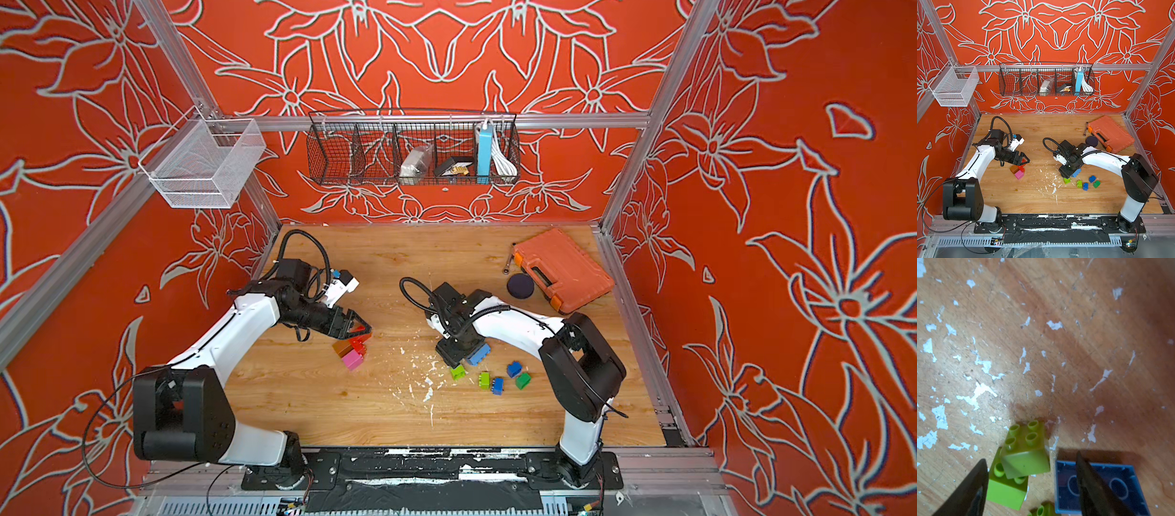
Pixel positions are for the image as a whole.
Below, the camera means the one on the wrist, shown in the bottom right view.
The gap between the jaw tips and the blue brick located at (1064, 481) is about 3.9 cm.
